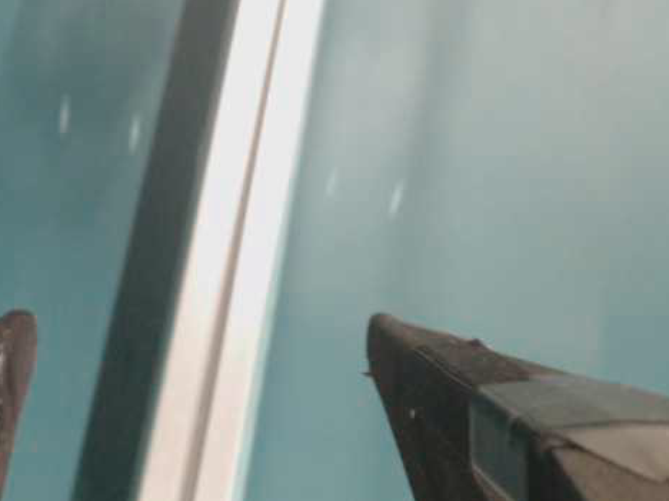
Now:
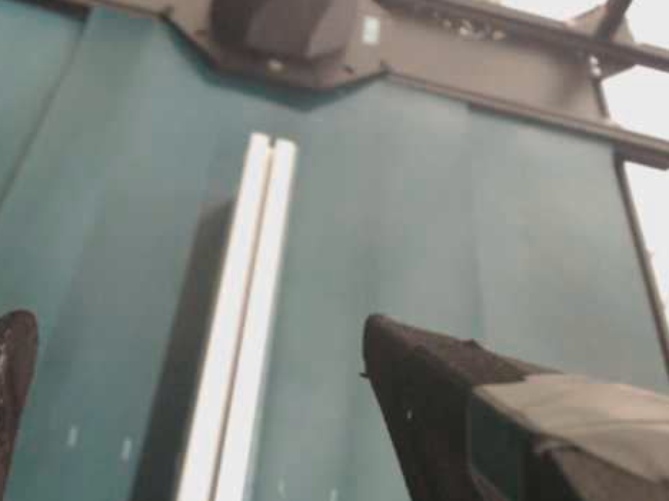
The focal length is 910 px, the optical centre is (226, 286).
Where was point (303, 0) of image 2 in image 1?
out of view
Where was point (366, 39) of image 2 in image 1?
out of view
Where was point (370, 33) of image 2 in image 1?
out of view
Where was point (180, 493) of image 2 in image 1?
[199, 221]
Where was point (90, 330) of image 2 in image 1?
out of view
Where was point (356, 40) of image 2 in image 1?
out of view
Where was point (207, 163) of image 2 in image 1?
out of view
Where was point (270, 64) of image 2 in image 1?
out of view
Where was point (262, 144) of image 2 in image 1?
out of view
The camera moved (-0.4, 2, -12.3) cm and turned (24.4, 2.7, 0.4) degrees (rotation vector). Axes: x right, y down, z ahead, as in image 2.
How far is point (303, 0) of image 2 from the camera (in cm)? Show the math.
Same point in image 1: out of view, so can't triangulate
Estimated depth ~ 67.3 cm
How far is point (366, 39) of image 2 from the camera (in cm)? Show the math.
Same point in image 1: out of view, so can't triangulate
Estimated depth ~ 74.8 cm
